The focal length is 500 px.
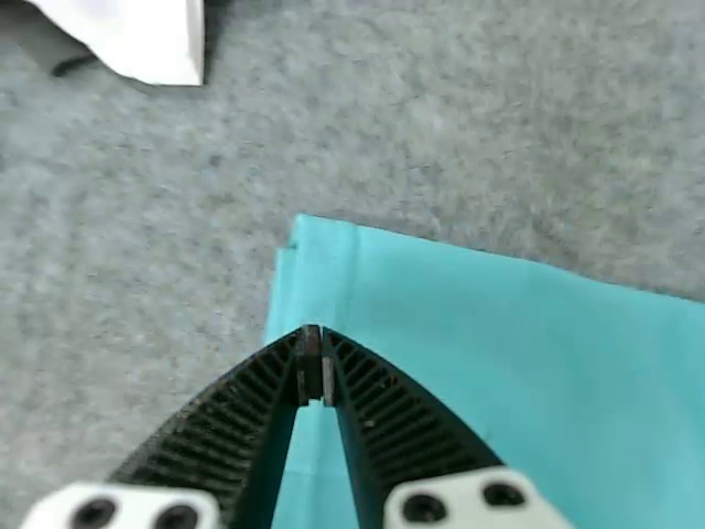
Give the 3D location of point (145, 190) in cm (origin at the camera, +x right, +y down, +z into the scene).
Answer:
(-6.5, -2.3, 16.9)

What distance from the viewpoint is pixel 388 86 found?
0.175m

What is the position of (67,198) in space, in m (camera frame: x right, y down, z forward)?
(-0.090, -0.019, 0.167)

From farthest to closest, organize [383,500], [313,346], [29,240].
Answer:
[29,240], [313,346], [383,500]

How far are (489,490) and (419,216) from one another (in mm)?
115

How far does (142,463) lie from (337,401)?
0.133 feet

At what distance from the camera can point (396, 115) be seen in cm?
17.6

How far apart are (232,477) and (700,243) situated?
0.195m

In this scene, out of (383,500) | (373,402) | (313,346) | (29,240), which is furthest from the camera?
(29,240)

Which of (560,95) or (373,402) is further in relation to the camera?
(560,95)

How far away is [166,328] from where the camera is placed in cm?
17.2

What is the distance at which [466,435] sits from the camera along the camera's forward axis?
0.087 meters

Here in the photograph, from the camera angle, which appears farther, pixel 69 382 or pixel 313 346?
pixel 69 382

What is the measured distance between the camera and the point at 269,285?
17.4cm

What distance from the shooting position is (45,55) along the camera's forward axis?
163 mm

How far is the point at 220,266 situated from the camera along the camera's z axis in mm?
172

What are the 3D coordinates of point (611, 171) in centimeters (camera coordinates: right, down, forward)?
(10.1, -3.2, 18.6)

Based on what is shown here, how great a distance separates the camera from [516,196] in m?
0.182

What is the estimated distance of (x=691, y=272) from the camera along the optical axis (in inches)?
7.54

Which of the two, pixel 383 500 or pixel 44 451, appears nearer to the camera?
pixel 383 500

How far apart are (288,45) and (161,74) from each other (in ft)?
0.142

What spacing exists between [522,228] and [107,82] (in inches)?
6.01

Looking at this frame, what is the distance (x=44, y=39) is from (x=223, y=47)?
57 mm
